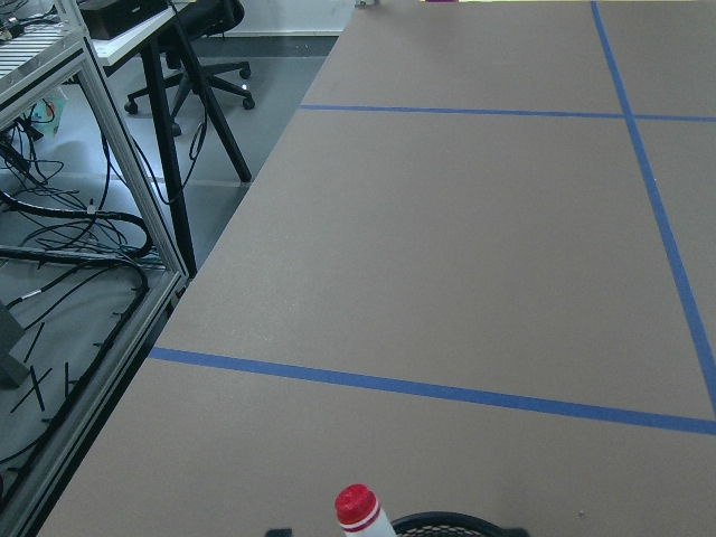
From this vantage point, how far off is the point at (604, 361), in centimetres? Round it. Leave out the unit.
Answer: 37
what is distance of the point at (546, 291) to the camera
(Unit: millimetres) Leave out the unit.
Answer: 423
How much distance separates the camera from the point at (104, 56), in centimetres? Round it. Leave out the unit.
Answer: 117
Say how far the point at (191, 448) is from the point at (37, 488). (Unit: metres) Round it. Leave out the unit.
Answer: 0.98
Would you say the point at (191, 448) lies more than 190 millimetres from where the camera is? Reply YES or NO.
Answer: YES
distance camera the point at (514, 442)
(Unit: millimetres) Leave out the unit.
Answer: 335
